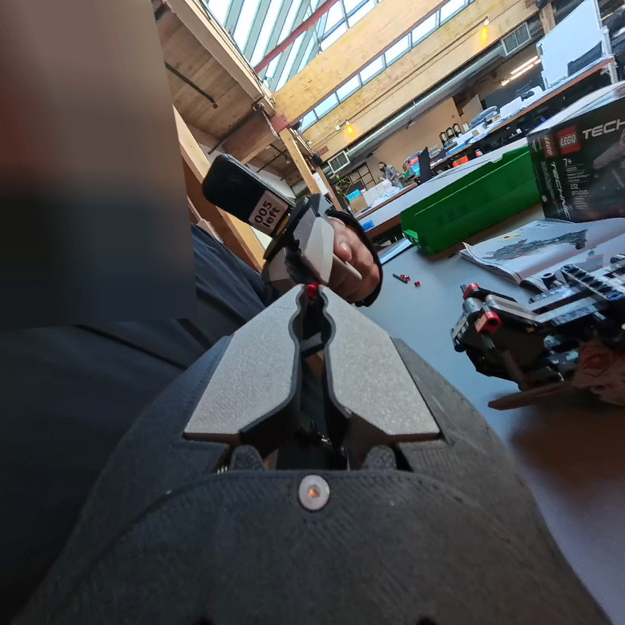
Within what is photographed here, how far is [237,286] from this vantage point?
0.391 meters

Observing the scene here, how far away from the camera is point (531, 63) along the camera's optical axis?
193.26 inches

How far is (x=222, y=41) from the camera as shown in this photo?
3083mm

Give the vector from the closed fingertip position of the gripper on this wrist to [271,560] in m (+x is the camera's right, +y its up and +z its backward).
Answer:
(-0.006, -0.053, 0.111)

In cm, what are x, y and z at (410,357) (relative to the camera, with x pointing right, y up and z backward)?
(3.3, -1.5, -8.7)

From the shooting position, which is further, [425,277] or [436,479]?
[425,277]

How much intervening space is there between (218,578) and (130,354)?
0.812ft

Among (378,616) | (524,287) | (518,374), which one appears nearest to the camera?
(378,616)

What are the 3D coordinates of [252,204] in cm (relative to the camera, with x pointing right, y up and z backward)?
(-6.0, 10.7, -26.2)

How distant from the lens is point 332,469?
0.264 meters

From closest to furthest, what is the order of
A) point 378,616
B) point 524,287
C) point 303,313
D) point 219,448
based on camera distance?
1. point 378,616
2. point 219,448
3. point 303,313
4. point 524,287

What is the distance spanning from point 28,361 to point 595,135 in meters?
0.576

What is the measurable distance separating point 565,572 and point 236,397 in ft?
0.237

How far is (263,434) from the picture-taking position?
0.220ft

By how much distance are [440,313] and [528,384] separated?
0.197m

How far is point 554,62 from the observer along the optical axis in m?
3.137

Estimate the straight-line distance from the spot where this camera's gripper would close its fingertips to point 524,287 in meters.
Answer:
0.302

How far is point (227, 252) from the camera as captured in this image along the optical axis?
44.7cm

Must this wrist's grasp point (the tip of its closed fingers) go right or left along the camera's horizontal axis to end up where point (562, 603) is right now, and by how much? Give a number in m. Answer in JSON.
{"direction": "right", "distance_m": 0.039}

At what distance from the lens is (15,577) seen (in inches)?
5.43

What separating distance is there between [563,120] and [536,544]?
491 millimetres

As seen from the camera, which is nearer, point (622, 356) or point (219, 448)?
point (219, 448)

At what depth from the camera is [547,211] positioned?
44.0 centimetres

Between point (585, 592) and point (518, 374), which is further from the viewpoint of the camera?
point (518, 374)

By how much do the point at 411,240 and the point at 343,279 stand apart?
50.7cm

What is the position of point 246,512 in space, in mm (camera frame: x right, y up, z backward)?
(-12, -36, -47)

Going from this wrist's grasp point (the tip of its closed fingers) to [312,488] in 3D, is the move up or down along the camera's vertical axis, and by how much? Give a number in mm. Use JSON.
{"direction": "down", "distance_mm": 49}
